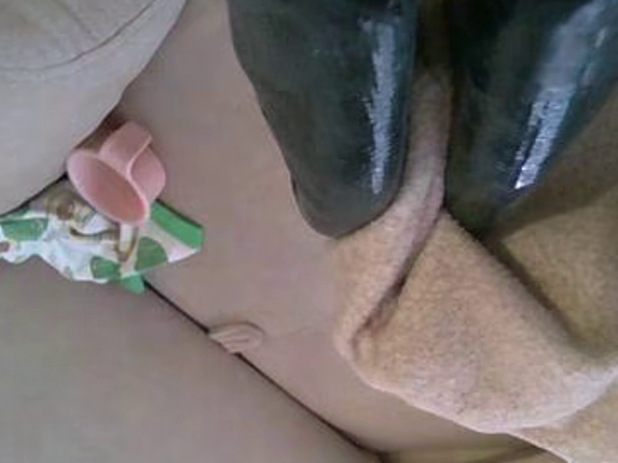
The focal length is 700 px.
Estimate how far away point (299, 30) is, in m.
0.060
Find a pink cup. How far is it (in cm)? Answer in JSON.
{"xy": [121, 174], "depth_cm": 50.2}
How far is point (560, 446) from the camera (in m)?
0.121
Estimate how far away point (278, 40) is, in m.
0.061
